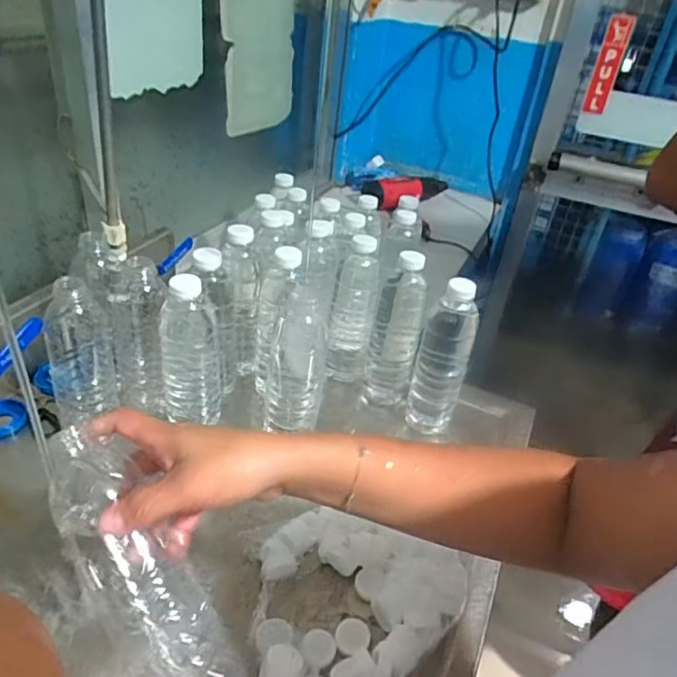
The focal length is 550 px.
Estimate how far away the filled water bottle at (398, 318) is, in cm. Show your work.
Endpoints: (413, 249), (379, 405)
True size ≈ 20.7 cm
Size in the image = √((413 - 379)² + (405 - 249)²) = 160 px
Distance from the camera = focal length · true size / size in the image = 550 · 20.7 / 160 = 71.2 cm
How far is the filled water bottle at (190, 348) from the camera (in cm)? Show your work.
Endpoints: (185, 272), (194, 422)
True size ≈ 16.8 cm
Size in the image = √((194 - 185)² + (422 - 272)²) = 150 px
Distance from the camera = focal length · true size / size in the image = 550 · 16.8 / 150 = 61.6 cm
